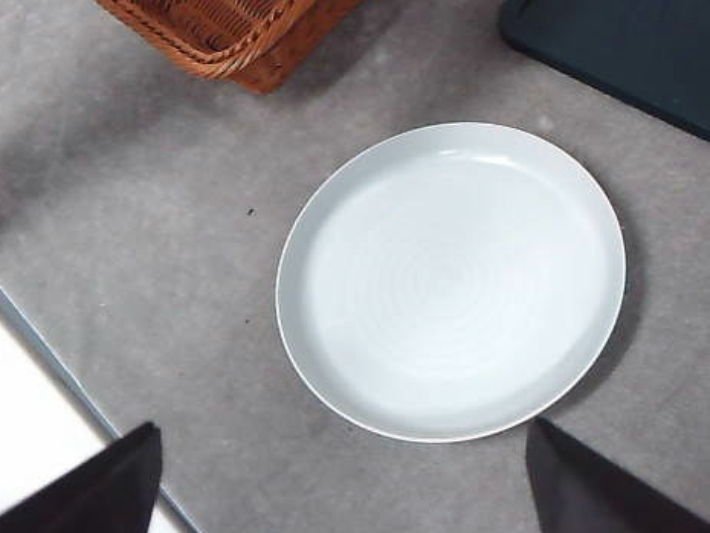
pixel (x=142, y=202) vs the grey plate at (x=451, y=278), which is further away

pixel (x=142, y=202)

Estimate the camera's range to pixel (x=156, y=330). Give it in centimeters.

42.9 cm

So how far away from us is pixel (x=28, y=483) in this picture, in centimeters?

41.1 cm

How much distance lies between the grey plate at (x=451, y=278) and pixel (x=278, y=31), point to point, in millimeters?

186 mm

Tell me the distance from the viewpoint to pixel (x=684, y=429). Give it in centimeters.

31.4 cm

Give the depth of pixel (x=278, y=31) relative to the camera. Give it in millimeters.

423 mm

